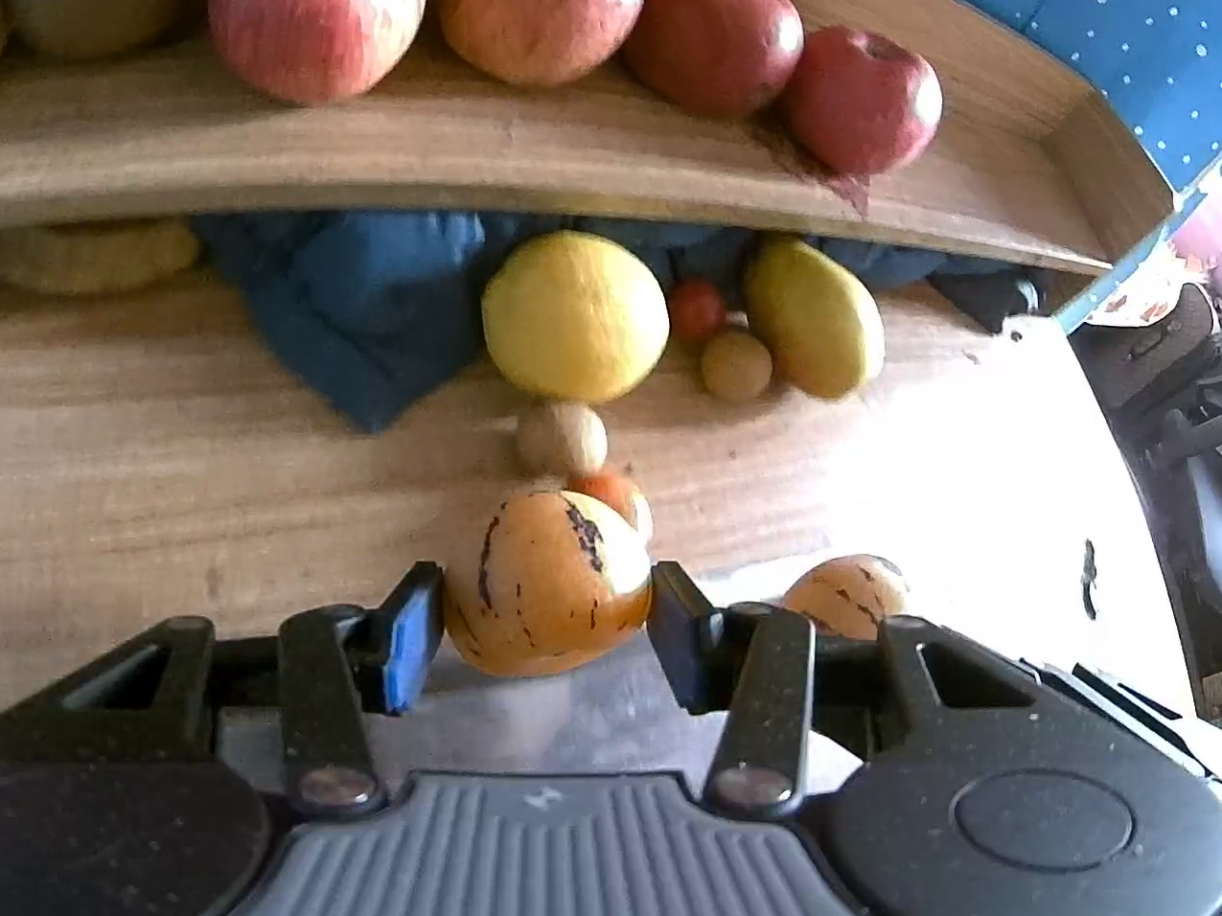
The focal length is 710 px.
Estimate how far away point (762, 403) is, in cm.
28.4
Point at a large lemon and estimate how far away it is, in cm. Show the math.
Location: (573, 311)
Edges: (482, 300), (667, 331)
Span in pixels = √((667 − 482)² + (331 − 300)²) = 188 px
Physical span ≈ 6.2 cm
Distance = focal length × physical span / span in pixels = 710 × 6.2 / 188 = 23.4 cm
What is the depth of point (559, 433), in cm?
22.1
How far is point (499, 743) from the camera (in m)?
0.191
